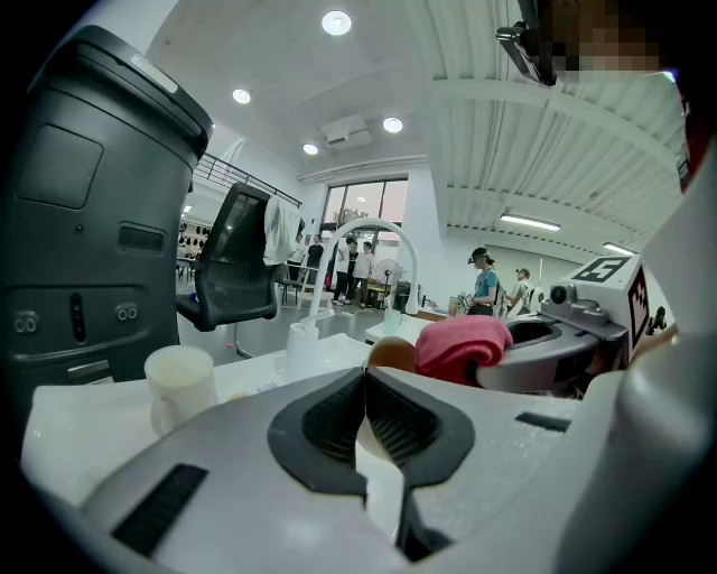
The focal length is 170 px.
Q: how far point (x=301, y=148) from point (x=380, y=290)
(in meters)
A: Around 5.26 metres.
Q: I want to know how far point (x=387, y=281) is from point (x=262, y=142). (in meters)
A: Around 5.80 metres.
Q: At what distance from the camera does point (x=301, y=148) appear? (in meters)
A: Around 4.54 metres.
Q: Please estimate how far point (x=373, y=308) lies from point (x=352, y=202). (in meters)
A: Around 3.71 metres.
Q: Which is closer to the camera if you compare point (x=373, y=308) and point (x=352, y=202)?
A: Point (x=373, y=308).
Q: what depth is point (x=262, y=142) at
(in meters)
A: Around 3.99 metres.
